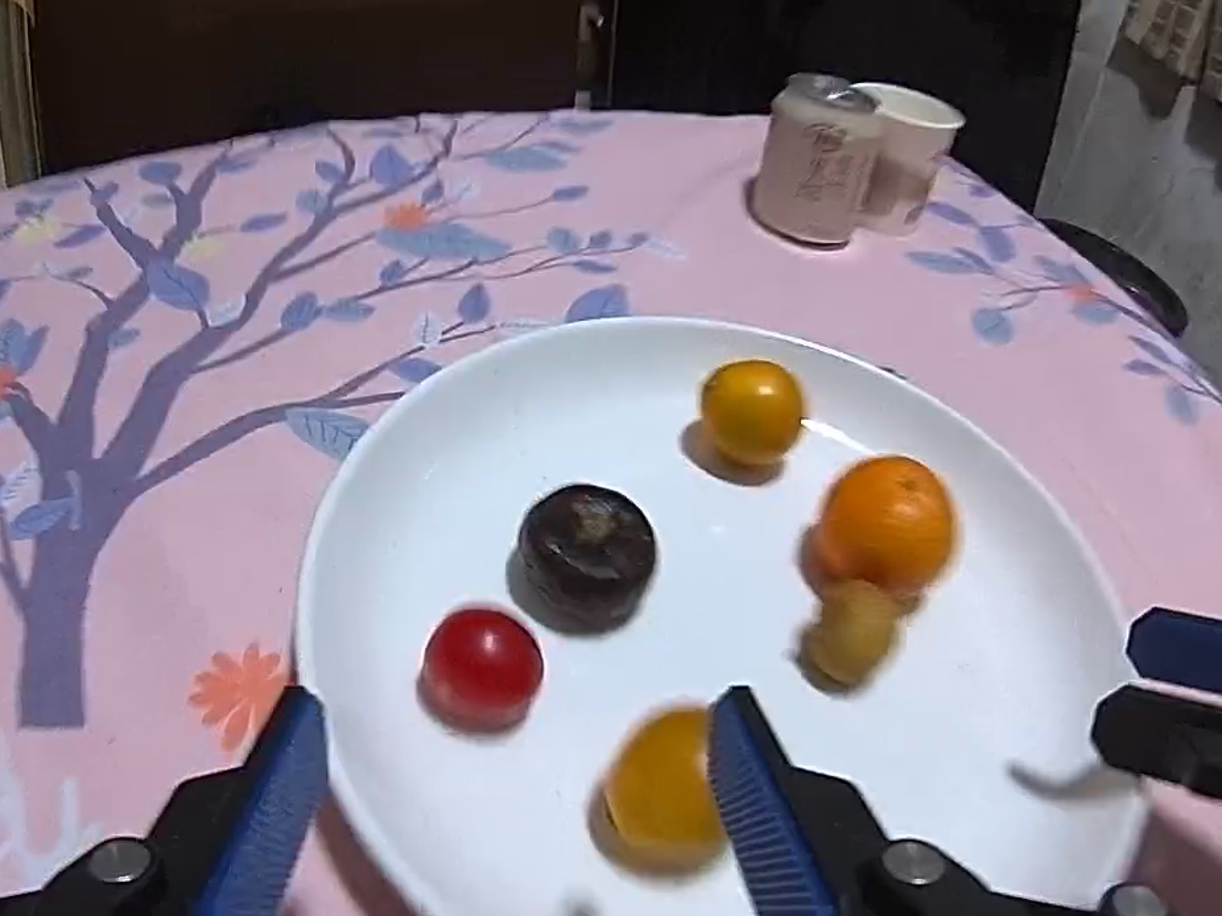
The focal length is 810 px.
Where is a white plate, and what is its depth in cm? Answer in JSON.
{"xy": [970, 733], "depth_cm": 21.4}
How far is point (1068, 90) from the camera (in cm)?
126.2
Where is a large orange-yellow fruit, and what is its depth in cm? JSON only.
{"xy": [890, 524], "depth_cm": 22.5}
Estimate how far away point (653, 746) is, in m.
0.174
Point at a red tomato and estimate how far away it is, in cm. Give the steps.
Position in the image: (478, 680)
Edge pixels: (454, 724), (508, 615)
Span in pixels = √((508 − 454)² + (724 − 615)²) = 122 px
Real span ≈ 3.1 cm
Depth = focal length × real span / span in pixels = 810 × 3.1 / 122 = 20.6 cm
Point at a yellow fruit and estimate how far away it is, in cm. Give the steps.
Position in the image: (750, 400)
Edge pixels: (752, 360), (752, 466)
Span in pixels = 466 − 360 = 106 px
Real span ≈ 3.6 cm
Depth = focal length × real span / span in pixels = 810 × 3.6 / 106 = 27.5 cm
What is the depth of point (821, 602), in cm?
24.8
